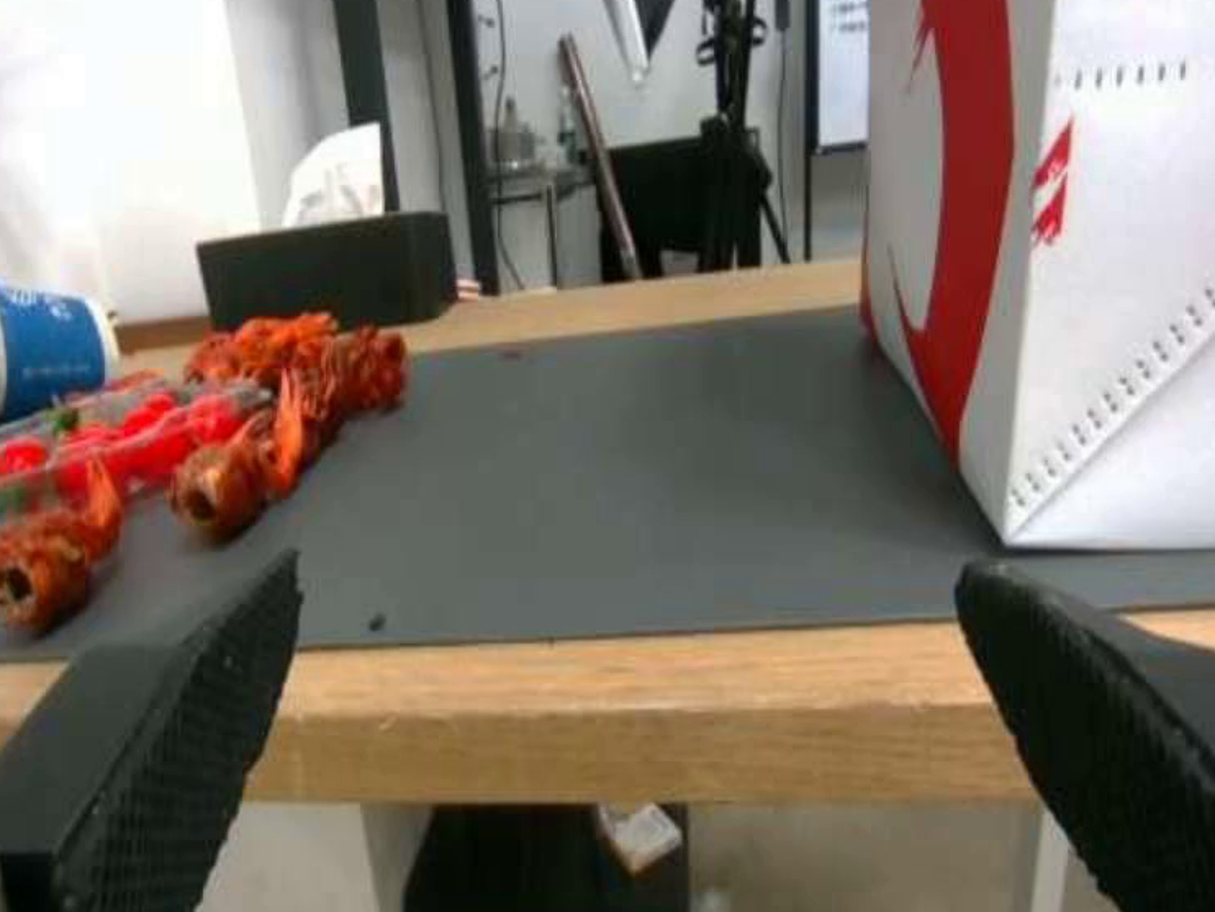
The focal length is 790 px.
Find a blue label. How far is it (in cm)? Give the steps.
Pixel: (51, 336)
Endpoints: (4, 348), (100, 333)
Span in pixels = √((100 - 4)² + (348 - 333)²) = 97 px
True span ≈ 7.2 cm
Depth = focal length · true span / span in pixels = 790 · 7.2 / 97 = 58.6 cm
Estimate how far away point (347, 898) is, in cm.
117.8
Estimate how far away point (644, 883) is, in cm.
124.5
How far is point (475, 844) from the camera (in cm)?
134.5
